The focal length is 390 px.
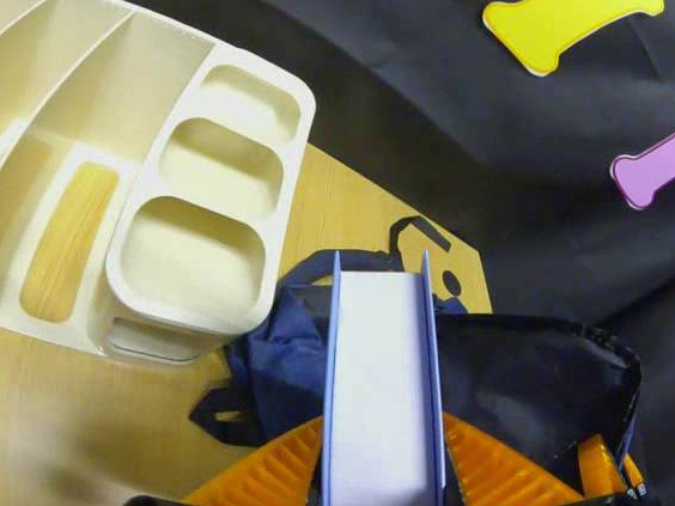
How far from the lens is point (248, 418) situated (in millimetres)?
317

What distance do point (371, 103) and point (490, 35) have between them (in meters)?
0.20

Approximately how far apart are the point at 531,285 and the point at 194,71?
0.75m

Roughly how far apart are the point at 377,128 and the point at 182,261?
420 mm

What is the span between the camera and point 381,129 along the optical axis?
0.55 m

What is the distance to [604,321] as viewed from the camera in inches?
27.07

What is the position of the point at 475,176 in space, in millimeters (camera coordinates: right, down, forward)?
(231, -150, 600)

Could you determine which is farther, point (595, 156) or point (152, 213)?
point (595, 156)

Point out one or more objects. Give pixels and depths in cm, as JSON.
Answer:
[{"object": "book", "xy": [382, 426], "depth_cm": 10.8}, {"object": "blue schoolbag", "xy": [286, 355], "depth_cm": 34.7}]

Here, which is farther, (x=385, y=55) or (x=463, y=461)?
(x=385, y=55)

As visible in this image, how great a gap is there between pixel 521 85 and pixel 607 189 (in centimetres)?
29.5

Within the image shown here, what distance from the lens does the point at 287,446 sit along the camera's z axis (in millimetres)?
112

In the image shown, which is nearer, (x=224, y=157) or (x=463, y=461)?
(x=463, y=461)

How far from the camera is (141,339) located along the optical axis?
0.787ft

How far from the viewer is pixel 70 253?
0.29 meters

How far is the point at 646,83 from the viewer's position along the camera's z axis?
37.6 centimetres

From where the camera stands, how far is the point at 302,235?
1.633 ft

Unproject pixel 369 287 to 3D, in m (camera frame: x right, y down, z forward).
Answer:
(0.012, 0.015, 0.146)
